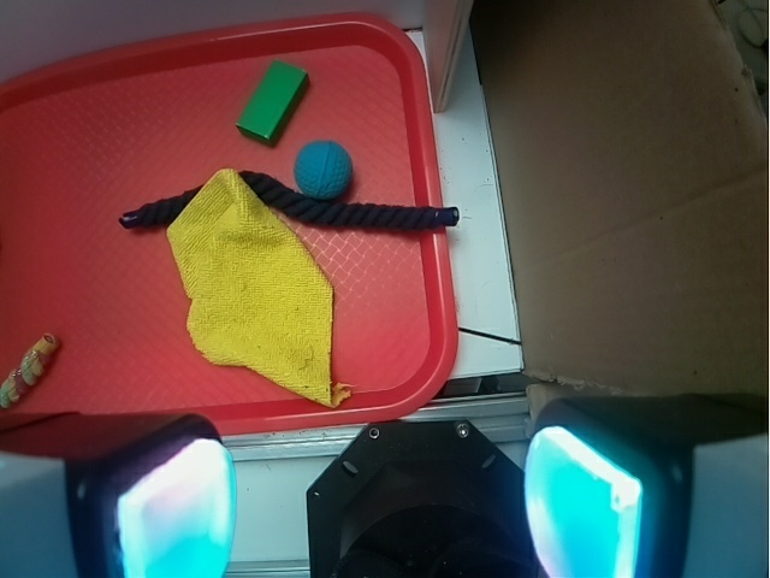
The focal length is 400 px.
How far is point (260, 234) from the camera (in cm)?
27.2
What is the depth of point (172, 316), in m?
0.289
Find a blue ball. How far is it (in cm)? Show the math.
Location: (324, 169)
Opposite edges: (323, 141), (323, 199)
Apparent size = 199 - 141 = 58 px
Real size: about 3.9 cm
Depth = focal length * real size / apparent size = 400 * 3.9 / 58 = 26.9 cm
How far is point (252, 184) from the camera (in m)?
0.280
